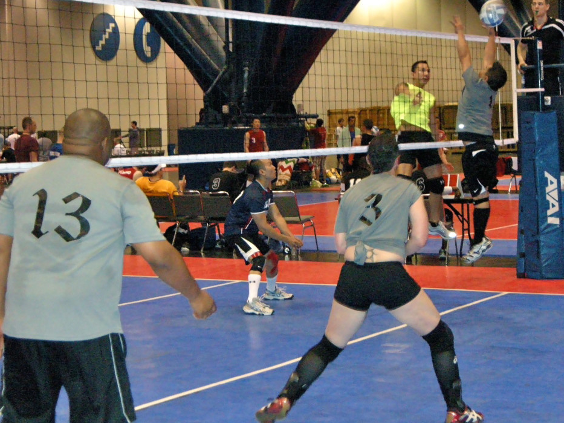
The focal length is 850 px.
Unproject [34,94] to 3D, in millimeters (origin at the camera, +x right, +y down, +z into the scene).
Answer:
(-7794, -3678, 26683)

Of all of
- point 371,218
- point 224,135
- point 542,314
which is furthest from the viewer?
point 224,135

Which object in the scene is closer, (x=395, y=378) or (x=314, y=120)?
(x=395, y=378)

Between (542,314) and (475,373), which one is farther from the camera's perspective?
(542,314)

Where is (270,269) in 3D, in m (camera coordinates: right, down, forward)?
(-0.10, 0.51, 7.50)

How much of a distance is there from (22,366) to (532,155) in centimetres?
632

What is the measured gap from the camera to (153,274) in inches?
375

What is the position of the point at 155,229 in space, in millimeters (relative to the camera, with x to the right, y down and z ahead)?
(-429, 59, 2873)

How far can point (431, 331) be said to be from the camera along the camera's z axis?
4.13m

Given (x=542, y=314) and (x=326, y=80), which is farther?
(x=326, y=80)

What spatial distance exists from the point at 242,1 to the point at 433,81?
499 inches

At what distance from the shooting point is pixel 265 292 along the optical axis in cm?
781

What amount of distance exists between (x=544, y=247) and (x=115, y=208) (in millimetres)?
6214

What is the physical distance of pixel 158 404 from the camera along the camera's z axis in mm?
4628

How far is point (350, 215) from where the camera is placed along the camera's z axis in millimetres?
4221

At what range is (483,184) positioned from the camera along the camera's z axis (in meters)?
7.72

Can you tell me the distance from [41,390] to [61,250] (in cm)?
48

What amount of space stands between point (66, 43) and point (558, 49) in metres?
20.6

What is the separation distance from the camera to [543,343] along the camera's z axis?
5.85 m

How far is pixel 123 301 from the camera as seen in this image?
309 inches

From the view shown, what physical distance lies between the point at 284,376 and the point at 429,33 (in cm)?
544

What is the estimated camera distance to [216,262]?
10206 millimetres

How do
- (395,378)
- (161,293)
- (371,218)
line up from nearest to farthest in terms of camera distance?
(371,218) → (395,378) → (161,293)
